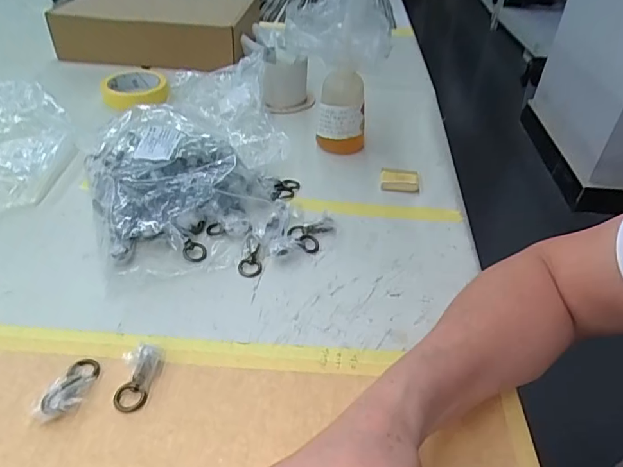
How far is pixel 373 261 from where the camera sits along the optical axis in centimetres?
46.7

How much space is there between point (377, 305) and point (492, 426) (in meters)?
0.136

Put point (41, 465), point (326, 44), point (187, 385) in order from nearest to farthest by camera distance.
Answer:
point (41, 465) → point (187, 385) → point (326, 44)

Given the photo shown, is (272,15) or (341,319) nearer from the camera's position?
(341,319)

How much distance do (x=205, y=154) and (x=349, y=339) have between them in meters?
0.270

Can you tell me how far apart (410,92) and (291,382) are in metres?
0.597

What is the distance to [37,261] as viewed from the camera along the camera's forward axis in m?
0.460

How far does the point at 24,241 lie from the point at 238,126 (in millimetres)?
287

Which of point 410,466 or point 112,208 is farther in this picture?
point 112,208

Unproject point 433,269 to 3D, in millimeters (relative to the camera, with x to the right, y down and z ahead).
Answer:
(120, 35, 464)

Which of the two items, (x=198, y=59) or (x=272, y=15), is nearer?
(x=198, y=59)

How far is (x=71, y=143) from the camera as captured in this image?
606 mm

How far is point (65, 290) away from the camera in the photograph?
426mm

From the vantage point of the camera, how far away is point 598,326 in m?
0.355

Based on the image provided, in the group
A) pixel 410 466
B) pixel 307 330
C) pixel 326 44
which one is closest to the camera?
pixel 410 466

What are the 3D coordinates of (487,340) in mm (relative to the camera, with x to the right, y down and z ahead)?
(117, 72, 313)

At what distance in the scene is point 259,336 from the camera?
397 millimetres

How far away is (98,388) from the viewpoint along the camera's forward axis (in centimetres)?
35.3

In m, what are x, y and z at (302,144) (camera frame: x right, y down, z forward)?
(-0.012, -0.119, 0.627)

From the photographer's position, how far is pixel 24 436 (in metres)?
0.323

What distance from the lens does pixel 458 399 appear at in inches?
11.54

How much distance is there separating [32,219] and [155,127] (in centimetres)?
16.4

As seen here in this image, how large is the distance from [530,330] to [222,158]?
14.02 inches
